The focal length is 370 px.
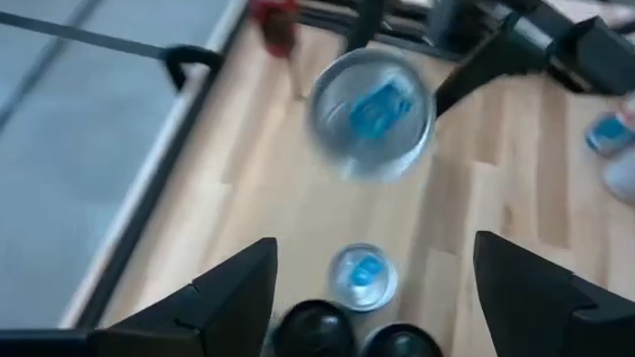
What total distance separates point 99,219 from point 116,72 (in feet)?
2.422

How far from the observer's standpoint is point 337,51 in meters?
0.614

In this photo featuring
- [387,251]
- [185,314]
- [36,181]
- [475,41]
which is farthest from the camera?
[36,181]

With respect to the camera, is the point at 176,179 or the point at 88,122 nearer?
the point at 176,179

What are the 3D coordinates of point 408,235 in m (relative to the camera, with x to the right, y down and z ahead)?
(0.113, 0.071, 0.448)

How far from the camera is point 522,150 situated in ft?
1.712

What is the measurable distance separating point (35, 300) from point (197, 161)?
1.182 metres

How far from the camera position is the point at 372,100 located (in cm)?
15.3

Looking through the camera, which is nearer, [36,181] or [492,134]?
[492,134]

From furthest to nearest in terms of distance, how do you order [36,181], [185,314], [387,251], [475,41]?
[36,181] > [475,41] > [387,251] > [185,314]

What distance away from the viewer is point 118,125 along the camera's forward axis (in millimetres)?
1600

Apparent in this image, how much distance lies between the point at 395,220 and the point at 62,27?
2.156m

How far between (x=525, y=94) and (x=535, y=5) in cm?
45.1

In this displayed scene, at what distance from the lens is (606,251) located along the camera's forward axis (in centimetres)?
45.1

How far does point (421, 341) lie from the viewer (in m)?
0.232

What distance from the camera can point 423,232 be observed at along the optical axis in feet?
1.542

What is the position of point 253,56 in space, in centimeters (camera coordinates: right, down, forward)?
(-10.4, -20.0, 61.2)

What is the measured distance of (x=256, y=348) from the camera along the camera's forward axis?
86 millimetres

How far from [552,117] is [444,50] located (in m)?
0.199

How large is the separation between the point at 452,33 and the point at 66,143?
5.255ft

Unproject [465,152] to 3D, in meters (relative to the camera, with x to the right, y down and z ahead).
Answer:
(0.215, -0.037, 0.522)

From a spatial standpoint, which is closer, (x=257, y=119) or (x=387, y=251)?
(x=387, y=251)

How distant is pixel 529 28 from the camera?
171 mm
